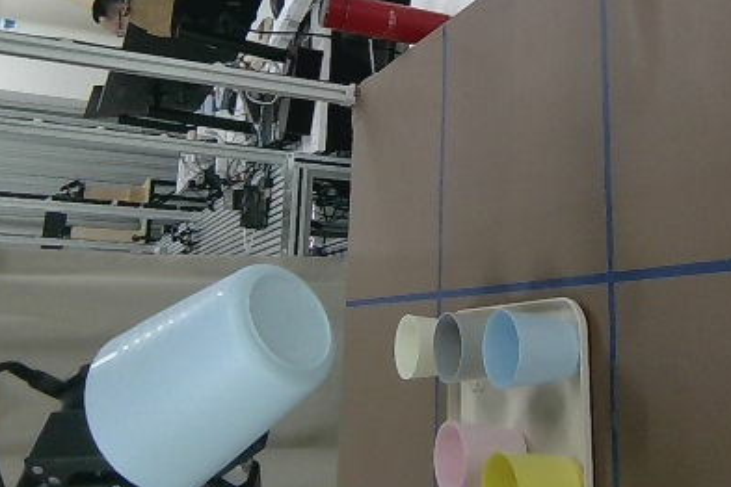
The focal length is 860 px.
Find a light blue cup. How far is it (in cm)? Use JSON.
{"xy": [531, 350], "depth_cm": 81.7}
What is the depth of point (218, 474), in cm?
43.7
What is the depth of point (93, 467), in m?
0.419
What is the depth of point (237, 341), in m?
0.382
